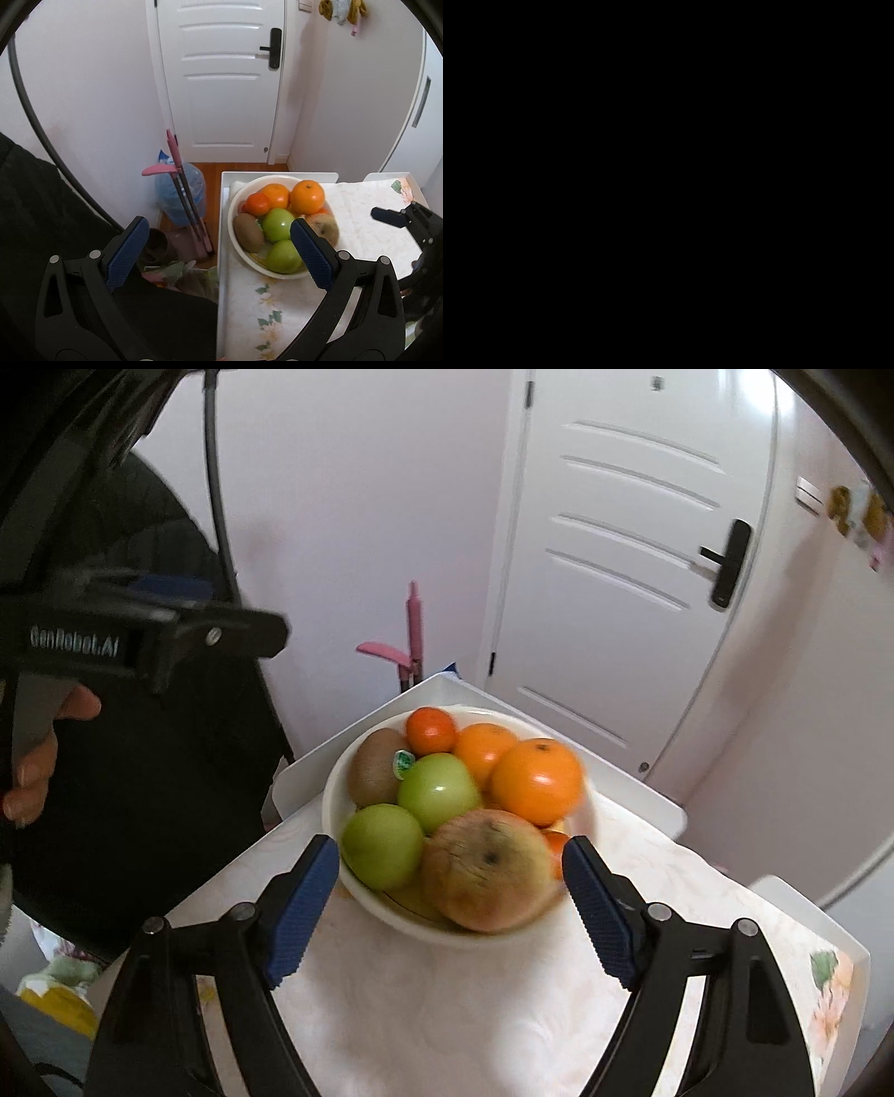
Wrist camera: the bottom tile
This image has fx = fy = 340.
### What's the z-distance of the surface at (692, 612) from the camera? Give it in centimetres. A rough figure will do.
74

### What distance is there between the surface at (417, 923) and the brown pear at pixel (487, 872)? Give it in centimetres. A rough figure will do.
5

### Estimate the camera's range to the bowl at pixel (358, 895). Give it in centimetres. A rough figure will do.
17

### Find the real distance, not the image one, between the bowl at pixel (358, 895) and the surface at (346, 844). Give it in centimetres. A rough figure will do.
3

